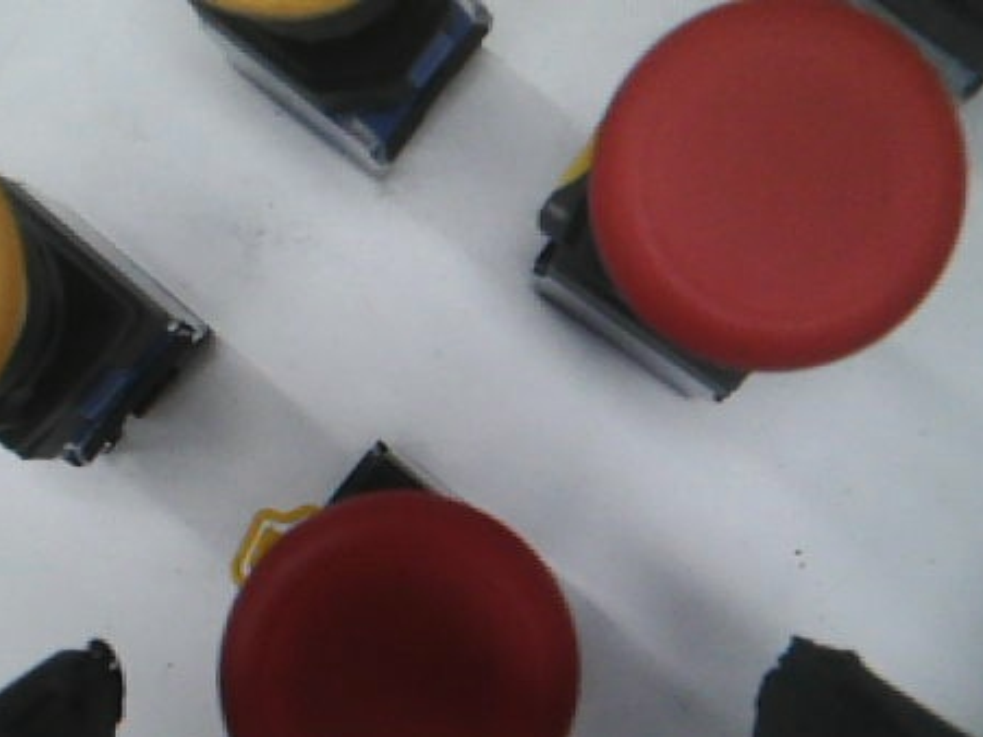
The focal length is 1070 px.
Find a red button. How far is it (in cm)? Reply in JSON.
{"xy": [779, 184], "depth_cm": 10.8}
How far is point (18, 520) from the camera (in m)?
0.188
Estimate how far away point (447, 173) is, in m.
0.184
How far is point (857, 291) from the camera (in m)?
0.108
